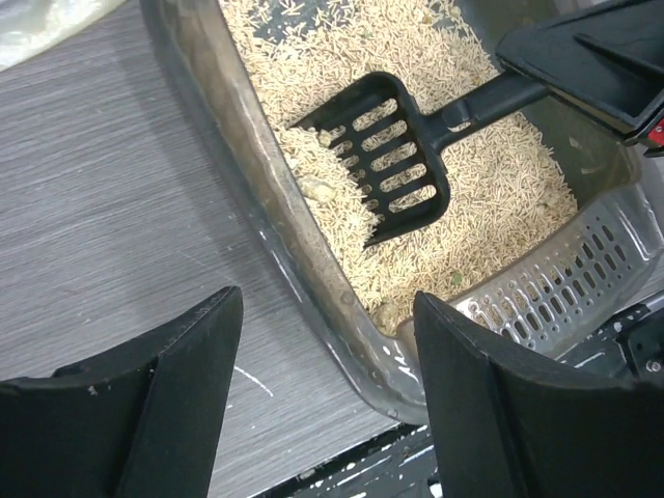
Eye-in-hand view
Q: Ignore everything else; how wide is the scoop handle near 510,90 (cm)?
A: Just about 2.1 cm.
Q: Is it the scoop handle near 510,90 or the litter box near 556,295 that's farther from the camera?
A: The litter box.
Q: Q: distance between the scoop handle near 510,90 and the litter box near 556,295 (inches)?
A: Just about 5.2 in.
